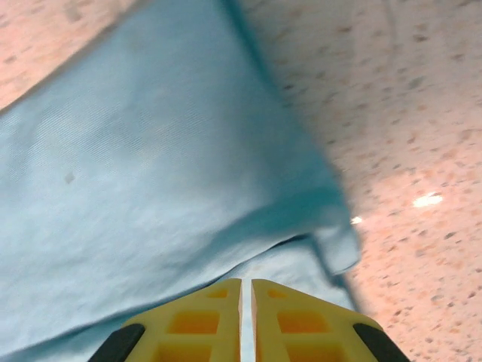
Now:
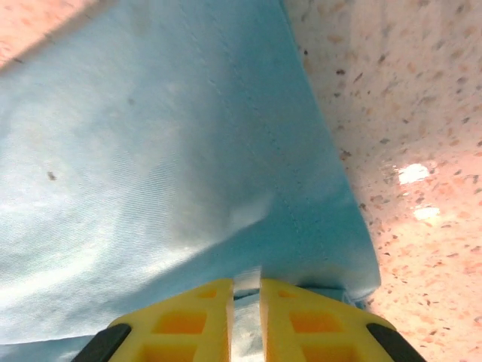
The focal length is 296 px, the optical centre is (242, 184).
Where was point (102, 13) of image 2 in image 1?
[101, 45]
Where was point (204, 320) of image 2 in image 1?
on the gripper
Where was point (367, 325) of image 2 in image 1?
on the gripper
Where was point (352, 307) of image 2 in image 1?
on the gripper
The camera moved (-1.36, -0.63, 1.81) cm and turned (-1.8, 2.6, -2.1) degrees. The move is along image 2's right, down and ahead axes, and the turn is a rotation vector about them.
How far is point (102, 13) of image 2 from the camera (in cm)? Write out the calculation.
In image 1: (101, 45)
Lens distortion: small
Corrected for the turn = (101, 45) rotated by (1.8, -2.6, 2.1) degrees = (87, 25)
Parallax in x = 87 - 102 = -15 px
Pixels from centre = 87 - 242 = -155 px
Depth = (focal length * move right - pixels from centre * move ahead) / parallax = (296 * (-1.36) - (-155) * 1.81) / (-15) = (-402.56 - (-280.55)) / (-15) = -122.01 / (-15) = 8.1 cm
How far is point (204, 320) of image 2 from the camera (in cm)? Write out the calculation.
In image 1: it moves with the camera, so can't triangulate
Estimated depth ~ 6.7 cm
